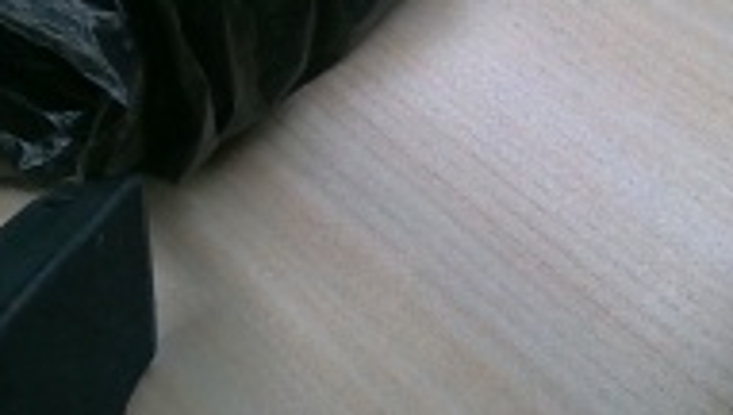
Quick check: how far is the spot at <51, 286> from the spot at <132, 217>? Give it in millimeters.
About 16 millimeters apart.
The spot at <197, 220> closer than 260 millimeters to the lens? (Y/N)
Y.
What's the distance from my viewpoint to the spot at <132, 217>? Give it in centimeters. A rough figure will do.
Estimated at 8 centimeters.
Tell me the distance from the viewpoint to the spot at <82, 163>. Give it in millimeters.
Roughly 88 millimeters from the viewpoint.
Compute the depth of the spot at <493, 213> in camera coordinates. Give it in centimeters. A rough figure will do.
11 centimeters, roughly.
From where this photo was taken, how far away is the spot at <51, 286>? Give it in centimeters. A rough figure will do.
Its depth is about 7 centimeters.
